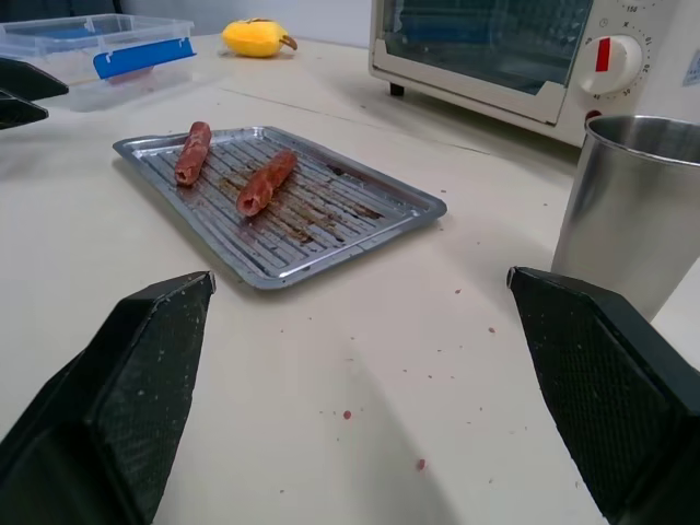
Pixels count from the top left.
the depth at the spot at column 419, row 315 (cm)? 20.0 cm
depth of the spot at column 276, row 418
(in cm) 14.9 cm
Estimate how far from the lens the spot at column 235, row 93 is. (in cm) 52.0 cm
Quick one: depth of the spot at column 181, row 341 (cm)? 8.2 cm
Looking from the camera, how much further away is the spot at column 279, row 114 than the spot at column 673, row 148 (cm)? 27.0 cm
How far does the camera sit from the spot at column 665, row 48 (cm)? 27.5 cm
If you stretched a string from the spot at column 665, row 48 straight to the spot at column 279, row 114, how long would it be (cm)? 33.2 cm
